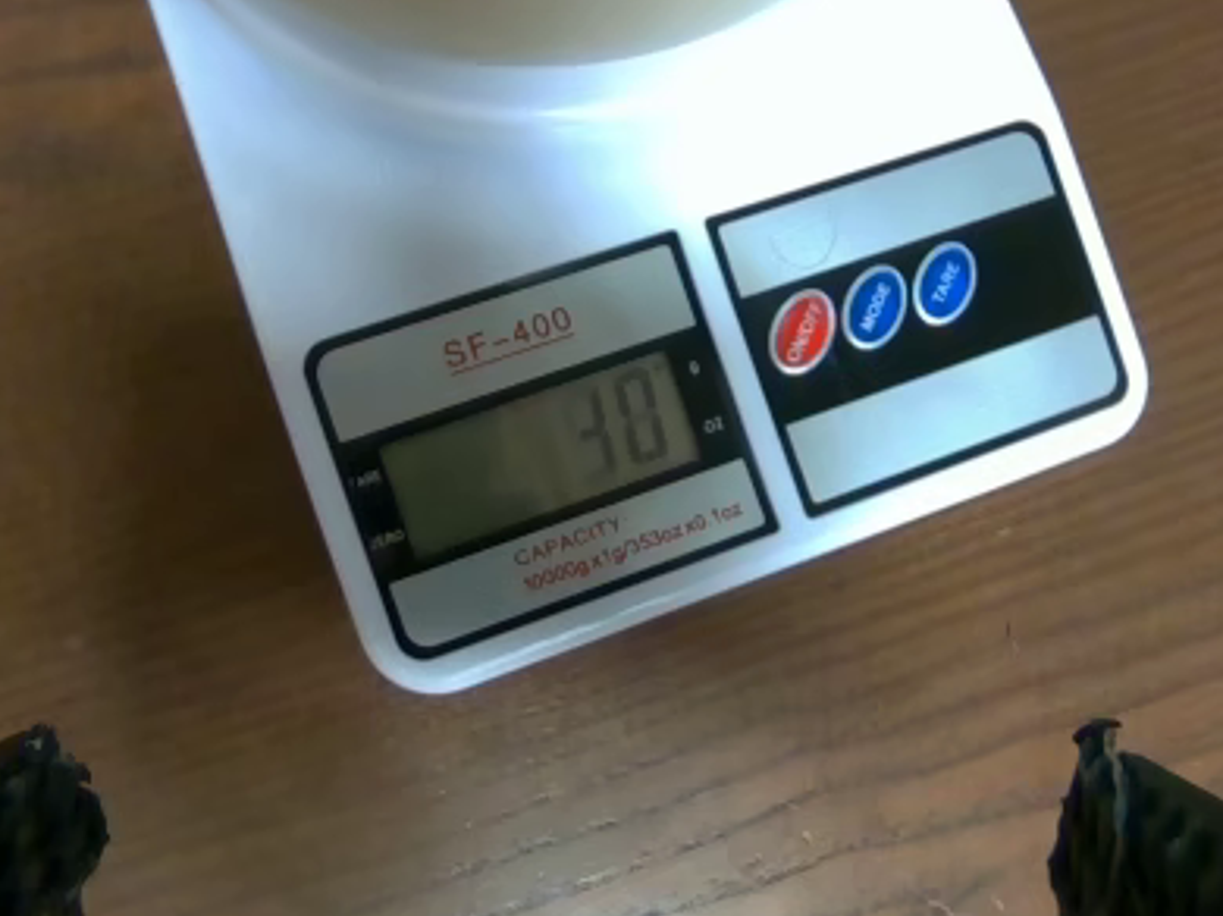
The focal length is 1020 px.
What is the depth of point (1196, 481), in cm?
20.0
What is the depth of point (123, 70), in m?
0.195
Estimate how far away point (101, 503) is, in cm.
18.0
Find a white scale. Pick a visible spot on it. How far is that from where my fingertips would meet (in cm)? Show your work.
Where the fingertips would meet: at (574, 810), depth ≈ 9.5 cm
White scale: at (685, 296), depth ≈ 17.5 cm
Forward = object depth - fingertip depth = 17.5 - 9.5 = 8.0 cm
Right of the fingertips ≈ 1.8 cm
Down from the fingertips ≈ -6.0 cm
Total distance = √(forward² + right² + down²) = √(8.0² + 1.8² + (-6.0)²) = 10.2 cm
